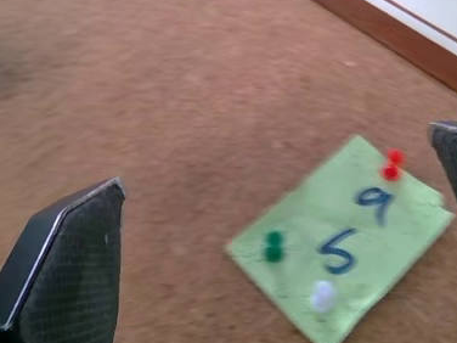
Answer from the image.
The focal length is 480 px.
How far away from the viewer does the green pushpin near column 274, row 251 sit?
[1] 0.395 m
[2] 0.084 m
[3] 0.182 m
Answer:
[3]
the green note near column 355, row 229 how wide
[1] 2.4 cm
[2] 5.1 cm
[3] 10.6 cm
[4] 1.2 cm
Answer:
[2]
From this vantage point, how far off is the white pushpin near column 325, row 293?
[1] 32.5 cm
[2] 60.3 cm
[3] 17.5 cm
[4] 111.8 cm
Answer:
[3]
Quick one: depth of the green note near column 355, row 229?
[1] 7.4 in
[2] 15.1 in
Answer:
[1]
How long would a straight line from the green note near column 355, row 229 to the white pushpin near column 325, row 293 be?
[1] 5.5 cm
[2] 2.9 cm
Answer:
[2]
